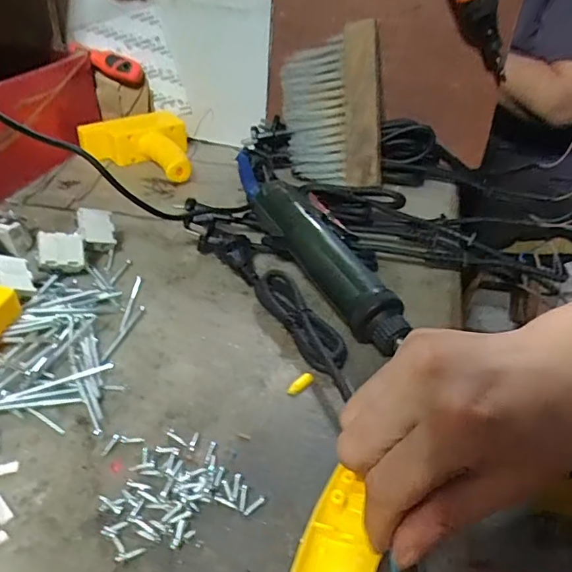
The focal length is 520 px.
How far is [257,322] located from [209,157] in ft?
1.138

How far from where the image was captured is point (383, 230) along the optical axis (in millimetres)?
514

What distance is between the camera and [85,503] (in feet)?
0.940

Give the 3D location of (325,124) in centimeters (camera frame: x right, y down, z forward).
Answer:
(4.7, -19.4, 62.0)

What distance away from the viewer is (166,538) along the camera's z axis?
270 millimetres

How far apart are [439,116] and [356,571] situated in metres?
0.583

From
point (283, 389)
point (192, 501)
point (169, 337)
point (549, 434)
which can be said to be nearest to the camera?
point (549, 434)

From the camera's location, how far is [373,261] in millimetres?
484

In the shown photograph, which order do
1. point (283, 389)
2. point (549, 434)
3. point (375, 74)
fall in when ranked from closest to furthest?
point (549, 434) → point (283, 389) → point (375, 74)

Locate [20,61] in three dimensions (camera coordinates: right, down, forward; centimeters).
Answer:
(-37.5, -31.7, 72.9)

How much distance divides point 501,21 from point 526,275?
0.994ft

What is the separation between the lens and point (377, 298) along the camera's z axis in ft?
1.244

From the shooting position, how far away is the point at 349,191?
52.7cm

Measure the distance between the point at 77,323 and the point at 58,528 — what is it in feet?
0.539

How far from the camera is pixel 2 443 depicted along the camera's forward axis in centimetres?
31.7

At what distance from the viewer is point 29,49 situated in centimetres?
71.2

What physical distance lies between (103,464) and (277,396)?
117 mm

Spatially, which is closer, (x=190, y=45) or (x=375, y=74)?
(x=375, y=74)

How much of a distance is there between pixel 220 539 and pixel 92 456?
9.8 centimetres

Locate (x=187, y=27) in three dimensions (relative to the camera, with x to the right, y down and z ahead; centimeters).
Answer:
(-13.1, -34.3, 68.5)

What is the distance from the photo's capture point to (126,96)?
2.331 ft

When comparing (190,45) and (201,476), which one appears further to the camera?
(190,45)

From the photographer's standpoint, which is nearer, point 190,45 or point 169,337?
point 169,337
